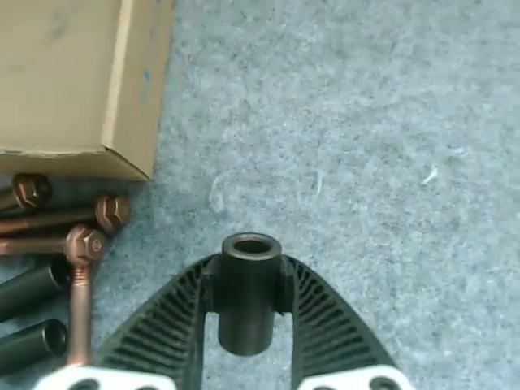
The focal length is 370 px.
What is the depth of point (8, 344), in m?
0.168
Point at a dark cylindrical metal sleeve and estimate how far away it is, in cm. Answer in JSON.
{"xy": [248, 263], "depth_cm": 10.8}
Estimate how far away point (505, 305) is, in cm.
18.1
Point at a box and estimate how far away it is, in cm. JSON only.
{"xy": [84, 62], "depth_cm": 20.9}
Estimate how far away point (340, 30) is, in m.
0.213
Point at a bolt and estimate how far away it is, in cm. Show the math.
Location: (29, 191)
Edge pixels: (26, 174), (26, 210)
Size in the image = 210 - 174 = 36 px
Physical size ≈ 1.8 cm
Distance from the camera = focal length × physical size / size in the image = 370 × 1.8 / 36 = 18.5 cm
